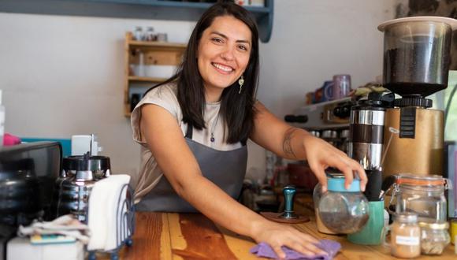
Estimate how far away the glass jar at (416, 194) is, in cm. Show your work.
Endpoints: (390, 203), (447, 203)
Actual span ≈ 12.4 cm
Span in pixels = 447 − 390 = 57 px
Focal length ≈ 480 px
Depth = focal length × actual span / span in pixels = 480 × 12.4 / 57 = 104.4 cm
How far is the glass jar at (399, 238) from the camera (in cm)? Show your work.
Endpoints: (401, 213), (401, 258)
Actual span ≈ 8.9 cm
Span in pixels = 258 − 213 = 45 px
Depth = focal length × actual span / span in pixels = 480 × 8.9 / 45 = 94.9 cm
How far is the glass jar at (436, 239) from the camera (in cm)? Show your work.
Endpoints: (436, 221), (436, 254)
Actual span ≈ 6.8 cm
Span in pixels = 254 − 221 = 33 px
Depth = focal length × actual span / span in pixels = 480 × 6.8 / 33 = 98.9 cm
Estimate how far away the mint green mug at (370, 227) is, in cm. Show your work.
Endpoints: (369, 201), (369, 245)
Actual span ≈ 9.7 cm
Span in pixels = 245 − 201 = 44 px
Depth = focal length × actual span / span in pixels = 480 × 9.7 / 44 = 105.8 cm
